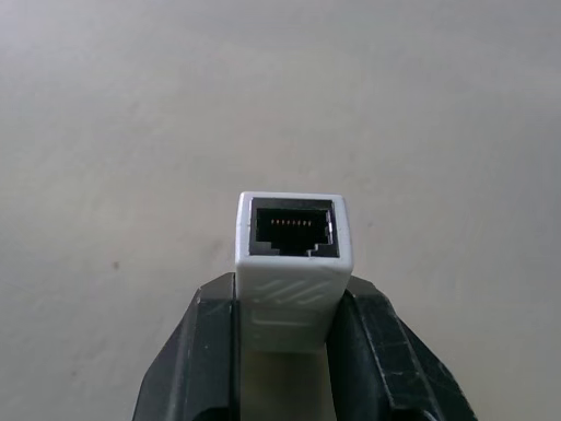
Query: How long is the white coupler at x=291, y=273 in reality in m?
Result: 0.035m
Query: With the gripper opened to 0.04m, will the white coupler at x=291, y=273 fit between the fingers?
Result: yep
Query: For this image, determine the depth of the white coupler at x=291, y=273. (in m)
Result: 0.078m
